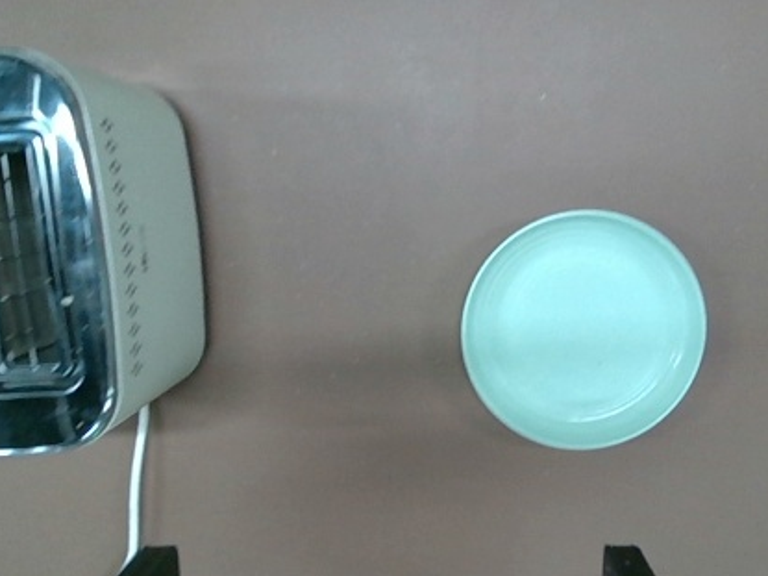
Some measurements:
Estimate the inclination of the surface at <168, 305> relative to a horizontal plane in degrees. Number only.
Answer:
90
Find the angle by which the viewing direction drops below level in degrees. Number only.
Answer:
80
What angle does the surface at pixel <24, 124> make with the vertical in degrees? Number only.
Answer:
85
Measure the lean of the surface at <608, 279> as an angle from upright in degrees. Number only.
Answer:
88
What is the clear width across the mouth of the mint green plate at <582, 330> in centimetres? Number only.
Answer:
19
